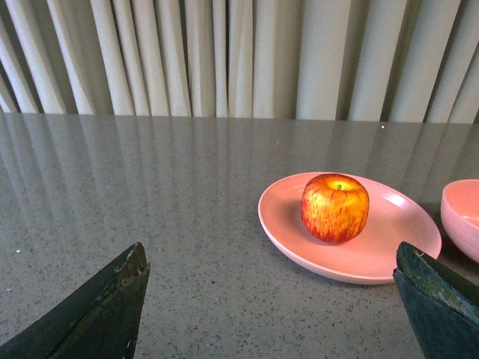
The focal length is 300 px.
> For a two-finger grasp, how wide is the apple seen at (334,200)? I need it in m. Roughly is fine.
Somewhere near 0.07 meters.
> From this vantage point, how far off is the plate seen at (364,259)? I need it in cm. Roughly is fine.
31 centimeters or so.
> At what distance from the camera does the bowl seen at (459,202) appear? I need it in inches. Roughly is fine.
Maybe 14 inches.
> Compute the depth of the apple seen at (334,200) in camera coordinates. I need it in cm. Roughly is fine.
The depth is 29 centimeters.
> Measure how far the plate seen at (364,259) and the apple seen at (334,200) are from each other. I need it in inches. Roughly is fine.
Looks like 3 inches.
